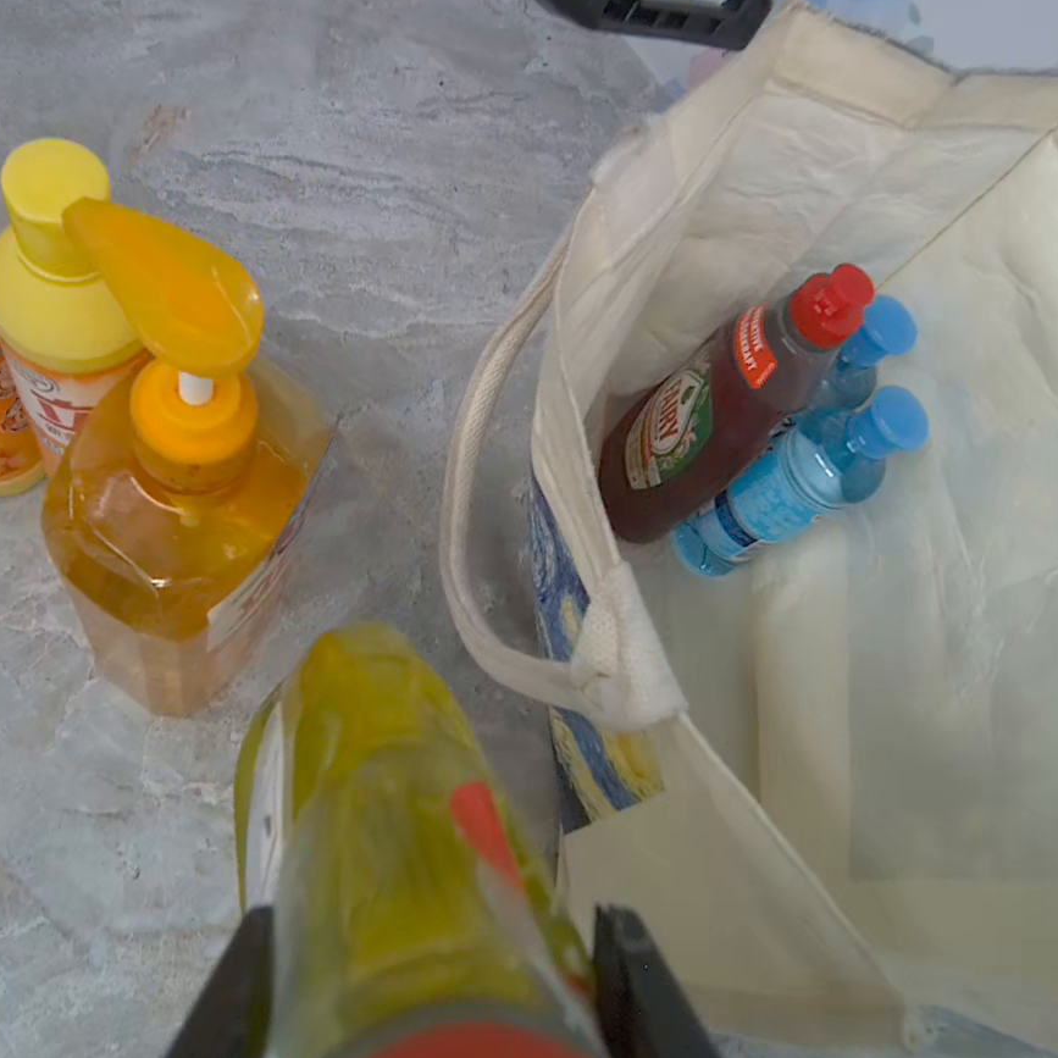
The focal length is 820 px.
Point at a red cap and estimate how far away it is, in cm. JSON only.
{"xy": [835, 295], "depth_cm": 35.8}
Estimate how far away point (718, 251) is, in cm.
41.4
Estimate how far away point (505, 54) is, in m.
0.651
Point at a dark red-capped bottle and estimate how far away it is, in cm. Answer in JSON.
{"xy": [713, 413], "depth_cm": 41.8}
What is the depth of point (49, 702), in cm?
39.3
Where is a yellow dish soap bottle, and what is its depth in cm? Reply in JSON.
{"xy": [192, 464], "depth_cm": 22.8}
